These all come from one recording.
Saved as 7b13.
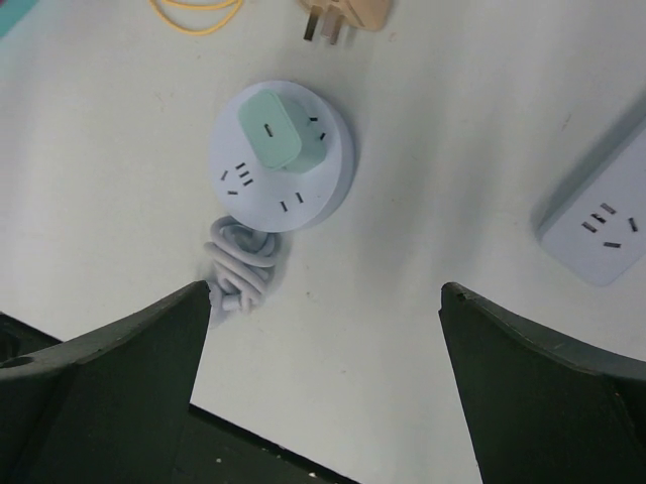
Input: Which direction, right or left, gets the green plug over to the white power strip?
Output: Right
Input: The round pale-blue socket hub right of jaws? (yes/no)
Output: No
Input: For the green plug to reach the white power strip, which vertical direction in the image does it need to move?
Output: Down
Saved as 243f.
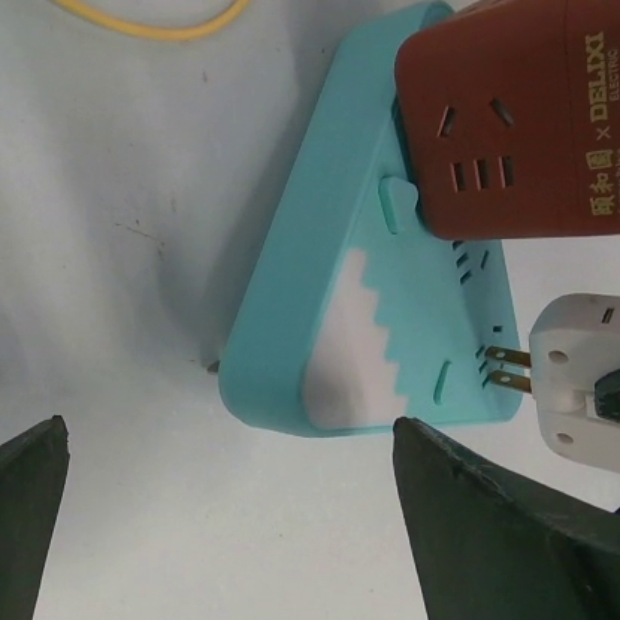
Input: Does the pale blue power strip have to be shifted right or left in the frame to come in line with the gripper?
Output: Left
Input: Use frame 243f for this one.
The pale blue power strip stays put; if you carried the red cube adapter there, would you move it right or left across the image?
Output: Left
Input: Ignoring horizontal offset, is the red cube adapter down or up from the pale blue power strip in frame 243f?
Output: Up
